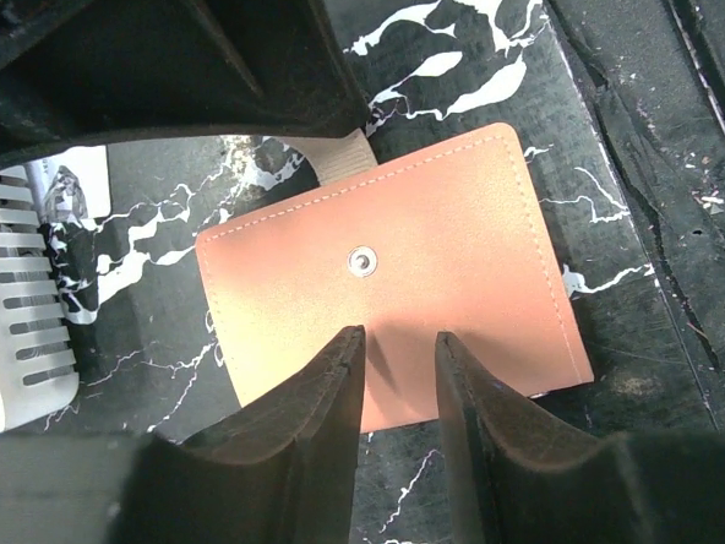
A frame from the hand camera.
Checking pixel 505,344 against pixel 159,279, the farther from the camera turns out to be pixel 159,279.
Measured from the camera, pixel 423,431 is 17.2 cm away.
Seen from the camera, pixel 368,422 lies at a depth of 16.3 cm.
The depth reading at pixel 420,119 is 16.7 cm.
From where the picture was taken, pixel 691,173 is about 14.8 cm away.
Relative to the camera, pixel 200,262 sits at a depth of 17.5 cm.
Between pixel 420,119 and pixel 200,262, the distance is 8.4 cm.
